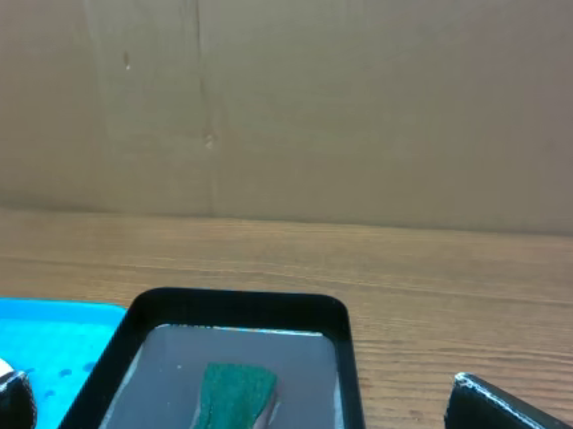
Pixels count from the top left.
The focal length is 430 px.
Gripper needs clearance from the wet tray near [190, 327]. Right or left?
right
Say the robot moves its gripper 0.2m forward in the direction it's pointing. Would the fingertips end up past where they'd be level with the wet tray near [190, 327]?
no
